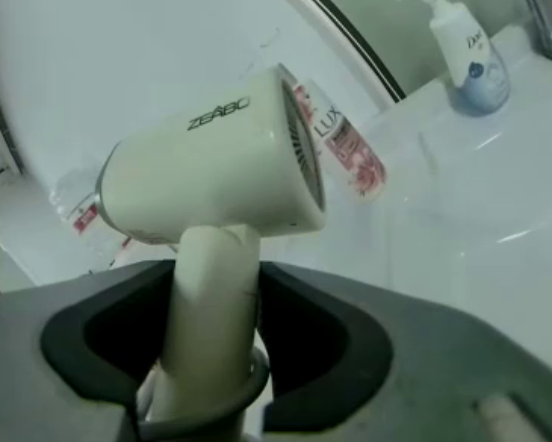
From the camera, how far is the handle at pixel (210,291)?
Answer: 8.7 cm.
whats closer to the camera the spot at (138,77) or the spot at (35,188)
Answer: The spot at (138,77).
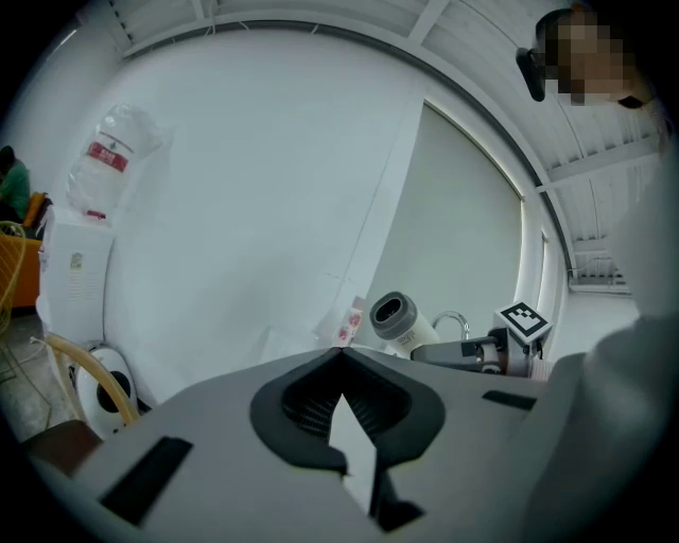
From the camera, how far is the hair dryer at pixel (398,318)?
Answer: 19.5 cm.
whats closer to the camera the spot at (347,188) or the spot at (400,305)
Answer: The spot at (400,305).
